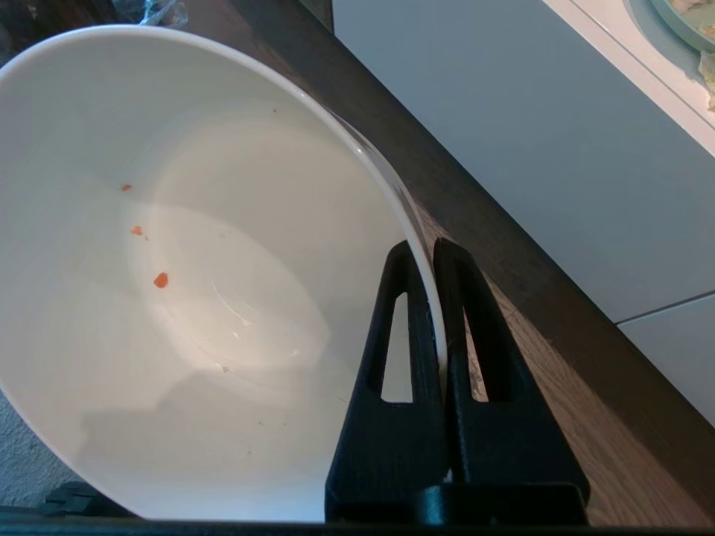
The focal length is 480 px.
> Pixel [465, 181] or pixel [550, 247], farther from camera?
Of pixel [465, 181] and pixel [550, 247], the more remote from the camera is pixel [465, 181].
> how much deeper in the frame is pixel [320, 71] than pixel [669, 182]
The depth of pixel [320, 71] exceeds that of pixel [669, 182] by 0.473 m.
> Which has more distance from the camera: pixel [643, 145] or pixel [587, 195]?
Of pixel [587, 195] and pixel [643, 145], the one sitting further away is pixel [587, 195].
